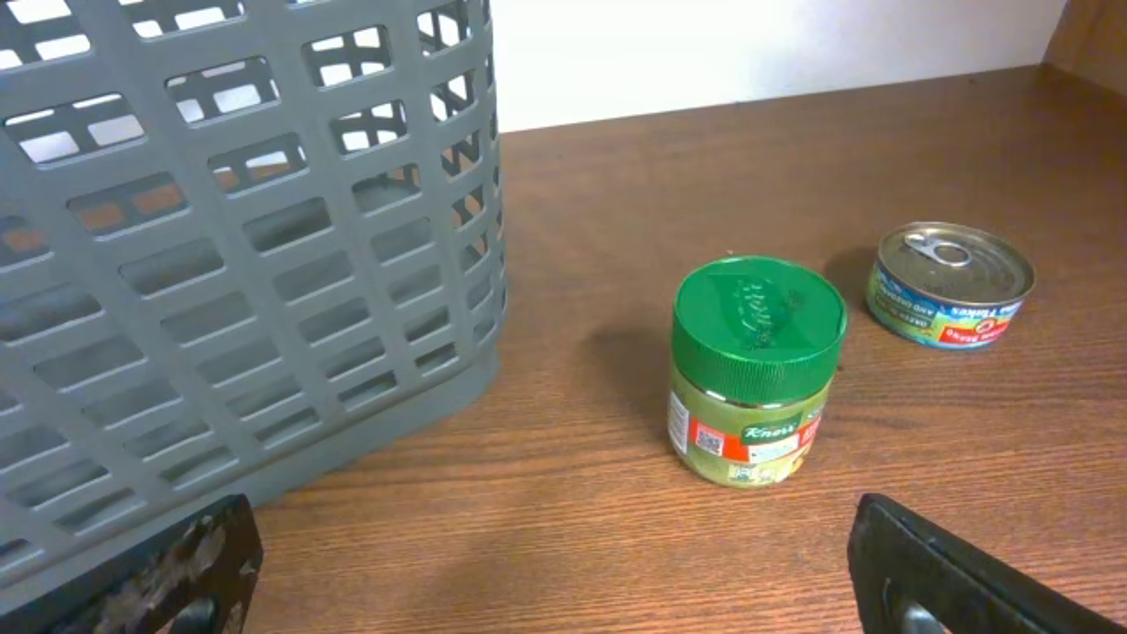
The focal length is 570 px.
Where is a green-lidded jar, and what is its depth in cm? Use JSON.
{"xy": [758, 368], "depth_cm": 20.5}
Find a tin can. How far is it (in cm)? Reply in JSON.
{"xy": [953, 280], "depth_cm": 30.4}
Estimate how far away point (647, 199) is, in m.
0.459
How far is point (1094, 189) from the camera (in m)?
0.409
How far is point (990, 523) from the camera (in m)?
0.235
